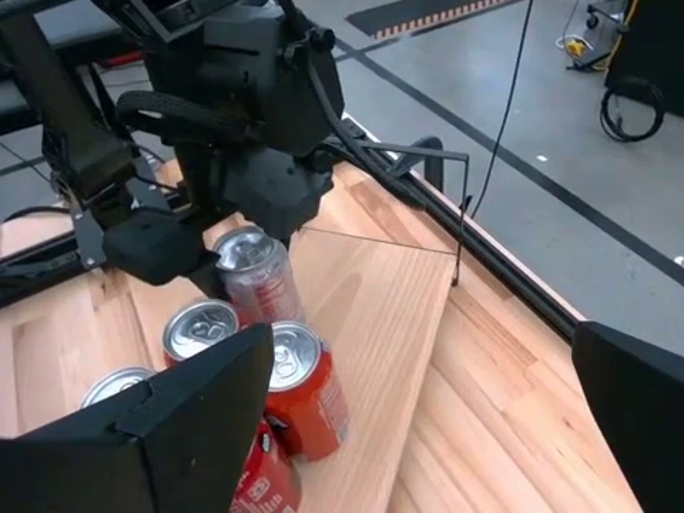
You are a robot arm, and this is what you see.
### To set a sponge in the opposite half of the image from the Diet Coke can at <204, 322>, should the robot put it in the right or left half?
right

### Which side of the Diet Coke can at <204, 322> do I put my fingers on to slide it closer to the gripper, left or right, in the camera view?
left

